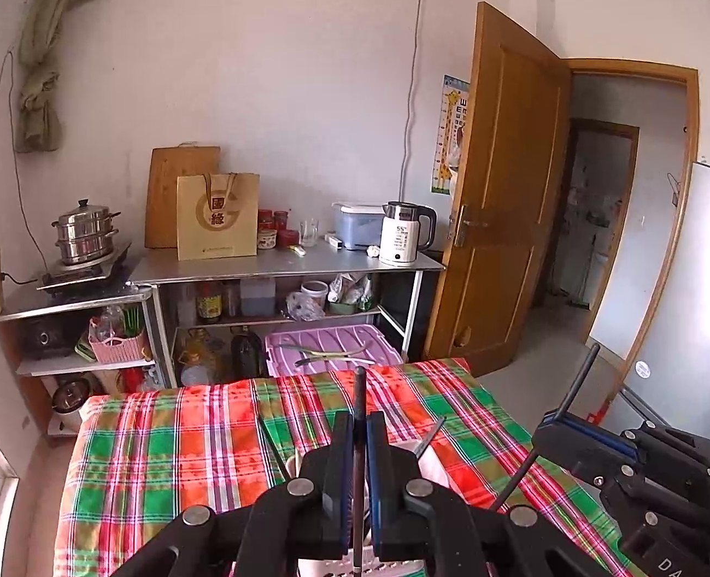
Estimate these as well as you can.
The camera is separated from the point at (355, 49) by 1.31 m.
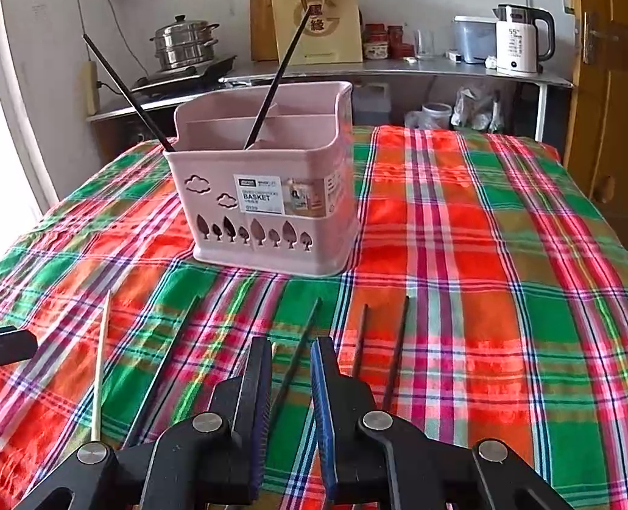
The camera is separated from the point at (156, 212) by 0.43 m.
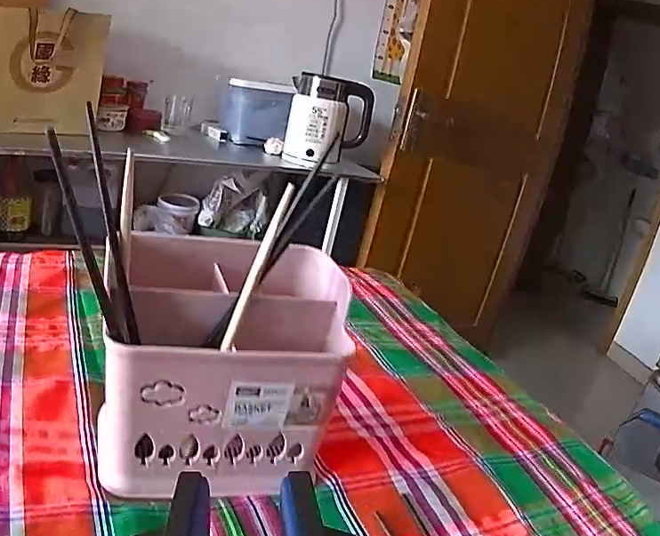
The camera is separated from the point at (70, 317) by 0.47 m.
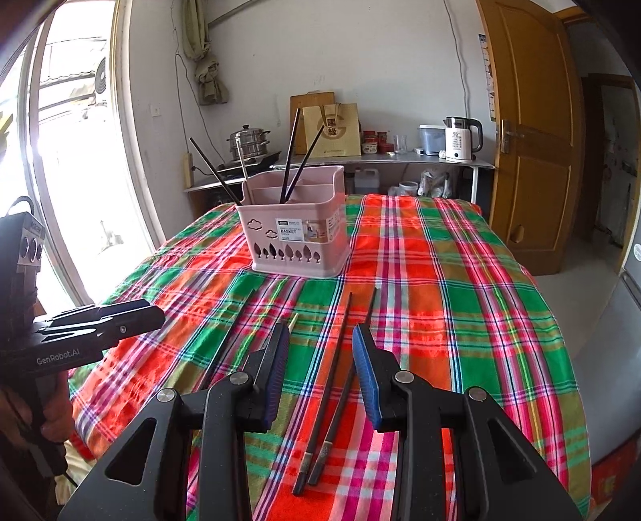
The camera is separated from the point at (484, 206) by 1.12 m.
